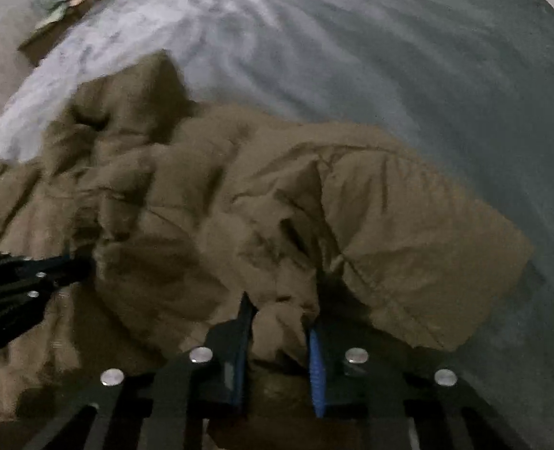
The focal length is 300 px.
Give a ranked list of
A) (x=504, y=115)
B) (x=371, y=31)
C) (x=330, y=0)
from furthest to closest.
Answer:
(x=330, y=0) > (x=371, y=31) > (x=504, y=115)

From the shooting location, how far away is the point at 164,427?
51 millimetres

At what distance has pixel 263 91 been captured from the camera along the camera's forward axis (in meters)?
0.33

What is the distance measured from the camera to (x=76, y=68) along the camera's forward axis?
1.891ft

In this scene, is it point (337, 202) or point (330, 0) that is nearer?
point (337, 202)

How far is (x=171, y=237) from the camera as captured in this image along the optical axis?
189 mm

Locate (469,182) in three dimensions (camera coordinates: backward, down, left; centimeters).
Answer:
(-21.6, -3.7, -16.7)

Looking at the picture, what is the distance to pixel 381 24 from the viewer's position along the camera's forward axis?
14.71 inches

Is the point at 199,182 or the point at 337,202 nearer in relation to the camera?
the point at 337,202

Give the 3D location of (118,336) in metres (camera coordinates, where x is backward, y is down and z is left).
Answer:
(-0.167, 0.075, 0.106)

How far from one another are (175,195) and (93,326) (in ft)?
0.36

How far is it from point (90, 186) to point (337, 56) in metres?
0.33

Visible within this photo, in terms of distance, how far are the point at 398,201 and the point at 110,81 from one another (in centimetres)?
33.6

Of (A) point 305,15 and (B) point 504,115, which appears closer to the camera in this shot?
(B) point 504,115

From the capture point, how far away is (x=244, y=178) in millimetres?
185

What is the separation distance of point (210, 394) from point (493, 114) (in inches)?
13.95

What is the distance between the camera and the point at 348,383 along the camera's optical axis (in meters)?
0.07

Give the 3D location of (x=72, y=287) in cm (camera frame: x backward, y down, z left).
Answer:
(-17.6, 4.6, 15.1)

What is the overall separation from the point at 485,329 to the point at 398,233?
0.11 m

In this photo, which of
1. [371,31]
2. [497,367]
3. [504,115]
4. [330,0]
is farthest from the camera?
[330,0]

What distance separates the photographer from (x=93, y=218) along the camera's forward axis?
204 mm

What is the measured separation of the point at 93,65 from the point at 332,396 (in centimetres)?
79.8

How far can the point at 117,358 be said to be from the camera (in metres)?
0.16
